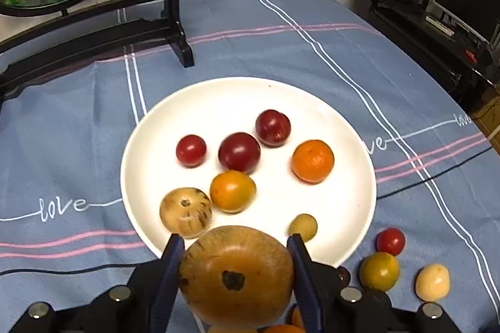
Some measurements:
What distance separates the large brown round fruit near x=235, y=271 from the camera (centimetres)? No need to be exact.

The camera is 10 centimetres from the large brown round fruit near x=235, y=271.

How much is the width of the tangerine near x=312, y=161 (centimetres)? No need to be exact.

Approximately 4 centimetres.

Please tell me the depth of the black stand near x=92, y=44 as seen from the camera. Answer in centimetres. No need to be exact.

Approximately 38 centimetres.

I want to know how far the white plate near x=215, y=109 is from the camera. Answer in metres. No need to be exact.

The camera is 0.34 metres from the white plate near x=215, y=109.

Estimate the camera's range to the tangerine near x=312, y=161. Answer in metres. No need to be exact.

0.27 metres or so.

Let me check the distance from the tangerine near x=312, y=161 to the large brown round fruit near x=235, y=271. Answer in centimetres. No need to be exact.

My estimate is 19 centimetres.

